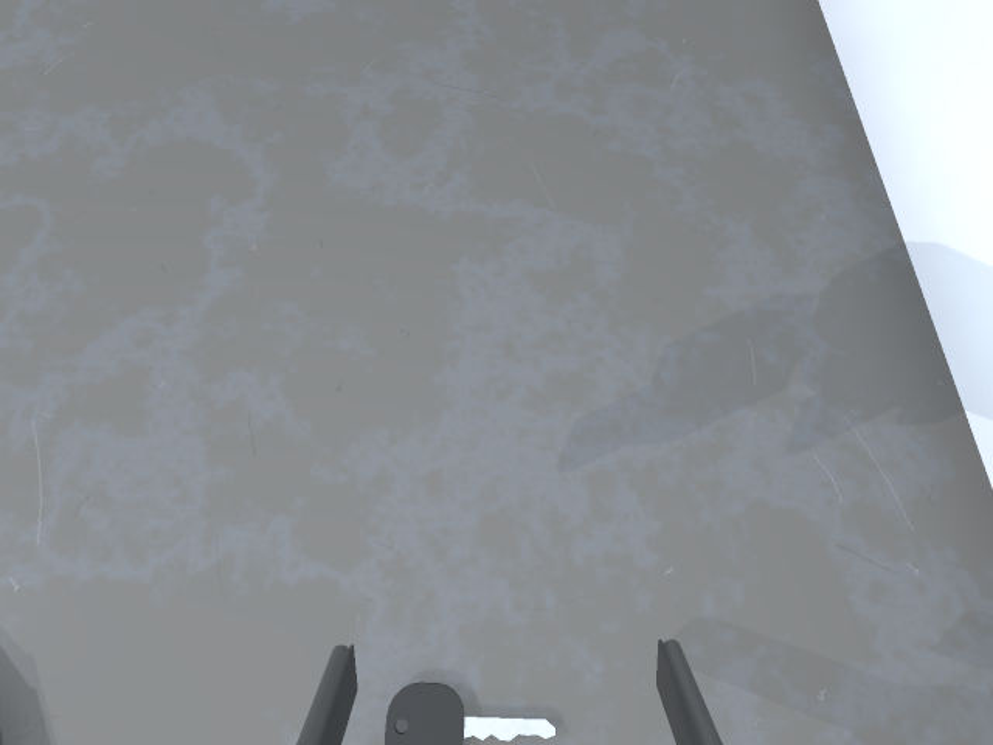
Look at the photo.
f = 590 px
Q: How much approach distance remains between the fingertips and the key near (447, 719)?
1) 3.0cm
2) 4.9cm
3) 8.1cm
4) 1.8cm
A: 1)
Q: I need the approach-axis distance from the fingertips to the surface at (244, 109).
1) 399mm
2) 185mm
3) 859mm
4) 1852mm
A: 2)
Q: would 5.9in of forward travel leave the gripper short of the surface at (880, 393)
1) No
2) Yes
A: 1)
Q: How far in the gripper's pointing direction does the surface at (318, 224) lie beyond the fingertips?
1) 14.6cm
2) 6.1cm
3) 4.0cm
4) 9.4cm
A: 1)
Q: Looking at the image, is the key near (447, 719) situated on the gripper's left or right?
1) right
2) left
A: 2)
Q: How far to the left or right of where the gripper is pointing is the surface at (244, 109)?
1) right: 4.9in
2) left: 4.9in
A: 2)
